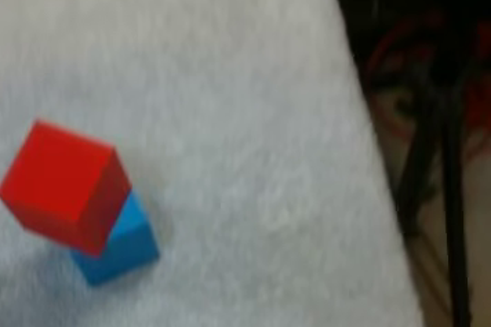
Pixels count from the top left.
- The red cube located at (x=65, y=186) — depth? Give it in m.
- ~0.364 m.
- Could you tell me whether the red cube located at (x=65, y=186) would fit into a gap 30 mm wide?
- No.
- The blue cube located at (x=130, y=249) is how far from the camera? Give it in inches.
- ~16.4 in.
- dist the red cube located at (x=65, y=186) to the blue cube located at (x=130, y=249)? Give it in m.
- ~0.061 m.
